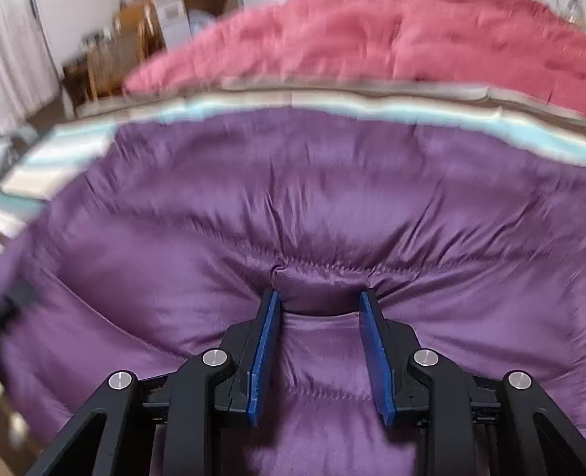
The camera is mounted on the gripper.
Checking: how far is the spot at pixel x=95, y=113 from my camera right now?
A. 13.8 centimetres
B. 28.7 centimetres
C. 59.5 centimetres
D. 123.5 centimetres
C.

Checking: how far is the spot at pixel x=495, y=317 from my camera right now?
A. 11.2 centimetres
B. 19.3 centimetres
A.

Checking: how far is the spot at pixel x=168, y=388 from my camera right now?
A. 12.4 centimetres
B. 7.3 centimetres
B.

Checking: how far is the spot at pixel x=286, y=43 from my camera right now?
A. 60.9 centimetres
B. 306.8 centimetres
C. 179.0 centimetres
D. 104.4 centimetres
A.

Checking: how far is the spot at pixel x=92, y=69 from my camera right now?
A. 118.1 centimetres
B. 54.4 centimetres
A.

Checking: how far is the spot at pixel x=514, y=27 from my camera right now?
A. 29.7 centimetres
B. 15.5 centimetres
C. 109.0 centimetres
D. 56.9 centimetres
D.

